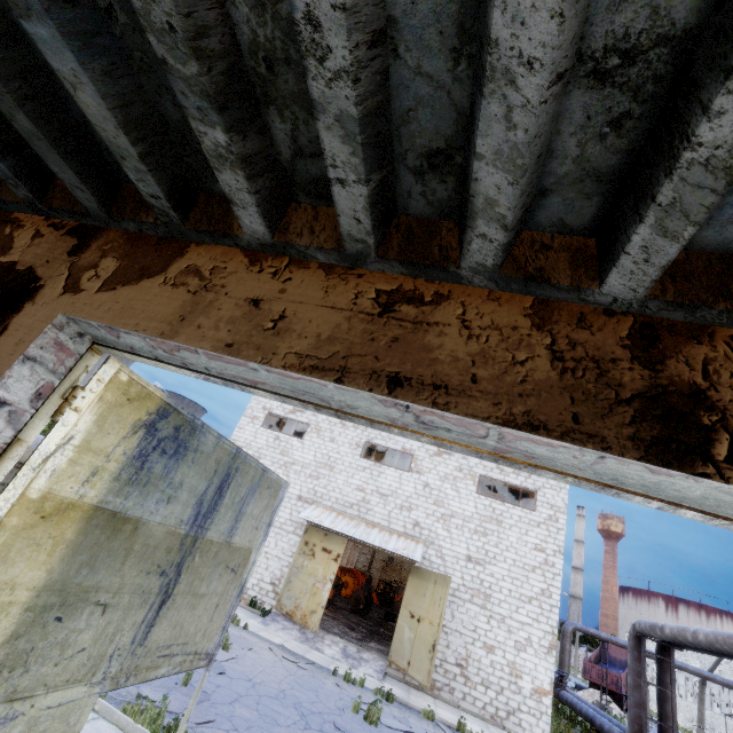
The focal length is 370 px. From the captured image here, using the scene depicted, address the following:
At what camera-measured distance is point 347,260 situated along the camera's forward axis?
1707mm

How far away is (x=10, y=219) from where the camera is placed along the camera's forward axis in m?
2.31

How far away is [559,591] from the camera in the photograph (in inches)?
642

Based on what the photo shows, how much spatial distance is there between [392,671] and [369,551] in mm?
55408

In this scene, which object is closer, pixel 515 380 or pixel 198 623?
pixel 515 380

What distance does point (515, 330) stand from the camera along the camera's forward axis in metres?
1.45

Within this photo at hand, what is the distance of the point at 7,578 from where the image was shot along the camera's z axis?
1.79 meters

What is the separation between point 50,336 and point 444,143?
200 cm

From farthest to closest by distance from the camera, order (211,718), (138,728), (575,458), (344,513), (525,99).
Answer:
(344,513) > (211,718) > (138,728) > (575,458) > (525,99)

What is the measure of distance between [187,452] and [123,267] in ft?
4.63

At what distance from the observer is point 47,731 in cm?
211

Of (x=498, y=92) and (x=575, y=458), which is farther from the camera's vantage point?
(x=575, y=458)

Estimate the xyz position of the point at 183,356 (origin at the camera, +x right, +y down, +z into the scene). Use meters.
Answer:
(-0.87, -0.05, 1.75)

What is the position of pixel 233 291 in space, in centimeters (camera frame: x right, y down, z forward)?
(-64, -36, 175)

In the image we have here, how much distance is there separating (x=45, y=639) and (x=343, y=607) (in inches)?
1174

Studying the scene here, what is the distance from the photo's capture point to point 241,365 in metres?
1.60

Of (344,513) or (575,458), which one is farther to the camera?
(344,513)

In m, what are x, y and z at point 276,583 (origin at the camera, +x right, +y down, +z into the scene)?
(-4.37, 10.55, 17.81)

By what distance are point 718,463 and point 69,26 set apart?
254 cm

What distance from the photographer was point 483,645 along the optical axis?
51.4 feet

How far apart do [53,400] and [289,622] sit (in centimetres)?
1849

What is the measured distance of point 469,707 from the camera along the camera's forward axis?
48.3 ft

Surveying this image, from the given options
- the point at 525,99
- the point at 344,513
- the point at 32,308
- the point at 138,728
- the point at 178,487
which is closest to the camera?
the point at 525,99
